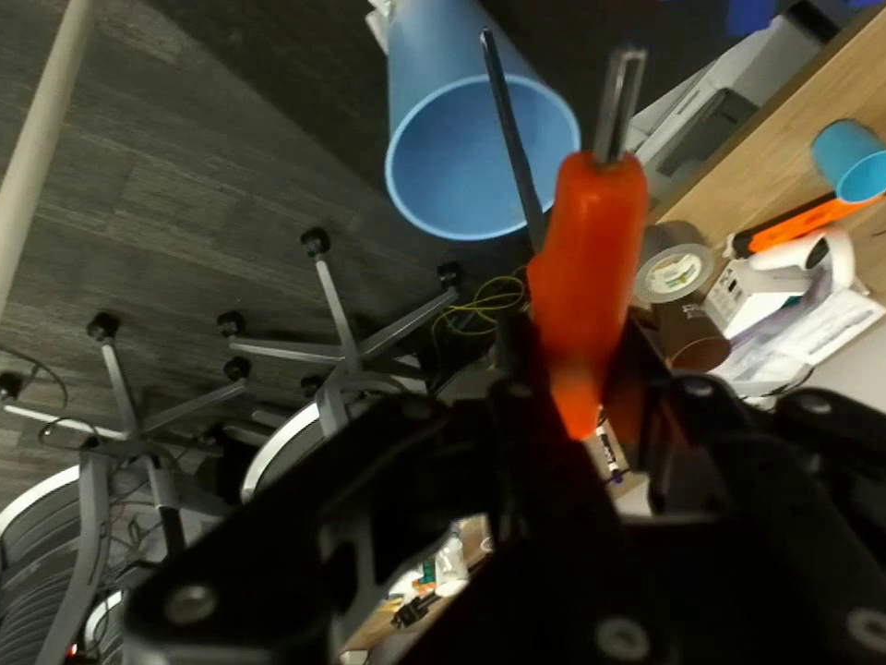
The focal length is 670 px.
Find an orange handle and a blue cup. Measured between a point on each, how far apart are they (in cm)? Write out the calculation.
Orange handle: at (576, 340), depth ≈ 15.2 cm
Blue cup: at (448, 172), depth ≈ 35.2 cm
Difference across the image ≈ 9.0 cm
Depth difference = 35.2 − 15.2 = 20.0 cm
Straight-line distance = √(difference across the image² + depth difference²) = √(9.0² + 20.0²) = 21.9 cm
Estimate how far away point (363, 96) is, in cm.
41.8
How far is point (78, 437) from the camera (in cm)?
216.8
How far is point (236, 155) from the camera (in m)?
1.487
